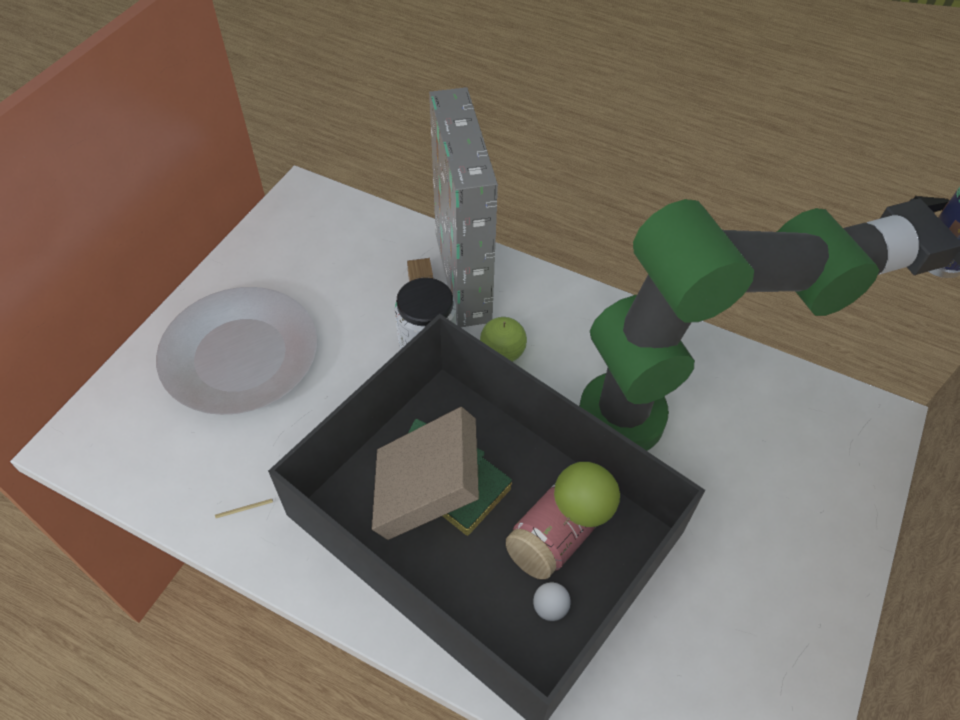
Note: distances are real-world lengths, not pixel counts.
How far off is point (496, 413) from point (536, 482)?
116 millimetres

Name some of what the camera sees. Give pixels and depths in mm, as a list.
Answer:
- ball [552, 601]: 934 mm

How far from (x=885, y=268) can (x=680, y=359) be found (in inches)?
11.74

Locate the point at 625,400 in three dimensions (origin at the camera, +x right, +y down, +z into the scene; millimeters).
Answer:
(182, 51, 1030)

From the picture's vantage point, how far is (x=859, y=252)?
0.967 metres

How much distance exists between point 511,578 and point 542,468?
0.510 feet

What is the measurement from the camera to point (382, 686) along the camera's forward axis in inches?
65.64

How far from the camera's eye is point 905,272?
7.667 ft

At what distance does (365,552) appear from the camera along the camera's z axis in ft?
2.908

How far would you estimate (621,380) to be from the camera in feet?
3.168

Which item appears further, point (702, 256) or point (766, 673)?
point (766, 673)

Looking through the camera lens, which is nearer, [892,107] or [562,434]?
[562,434]

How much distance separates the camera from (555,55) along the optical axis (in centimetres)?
291.5

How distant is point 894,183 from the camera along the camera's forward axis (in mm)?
2551

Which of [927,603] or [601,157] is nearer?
[927,603]

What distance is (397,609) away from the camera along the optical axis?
0.968 meters

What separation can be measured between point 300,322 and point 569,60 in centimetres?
205.5

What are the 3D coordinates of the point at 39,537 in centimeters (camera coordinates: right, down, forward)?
(-98.7, 39.8, 184.4)
